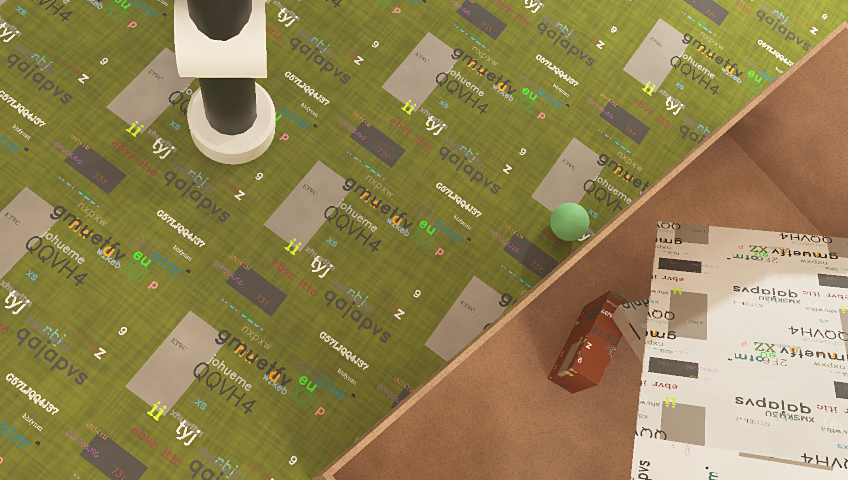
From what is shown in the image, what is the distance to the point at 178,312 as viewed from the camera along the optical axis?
0.78m

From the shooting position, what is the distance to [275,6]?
897 mm

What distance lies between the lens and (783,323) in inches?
26.89

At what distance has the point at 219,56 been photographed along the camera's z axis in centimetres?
65.8

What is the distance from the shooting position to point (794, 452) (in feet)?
1.89

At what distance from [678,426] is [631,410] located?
0.23 metres

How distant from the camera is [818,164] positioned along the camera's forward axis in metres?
0.86

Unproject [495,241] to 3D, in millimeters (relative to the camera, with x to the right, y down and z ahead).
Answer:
(74, 2, 860)

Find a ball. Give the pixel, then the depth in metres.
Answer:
(569, 221), 0.839 metres

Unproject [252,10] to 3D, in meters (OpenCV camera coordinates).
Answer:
(-0.137, -0.183, 0.658)

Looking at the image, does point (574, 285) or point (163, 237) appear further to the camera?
point (574, 285)

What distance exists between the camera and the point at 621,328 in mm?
765

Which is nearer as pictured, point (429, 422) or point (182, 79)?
point (429, 422)

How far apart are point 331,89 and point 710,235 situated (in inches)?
16.27

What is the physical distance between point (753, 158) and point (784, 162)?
0.132ft

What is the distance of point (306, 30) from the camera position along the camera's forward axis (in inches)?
35.23

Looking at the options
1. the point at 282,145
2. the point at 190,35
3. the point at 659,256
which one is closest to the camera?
the point at 190,35

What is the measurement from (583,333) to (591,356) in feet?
0.10
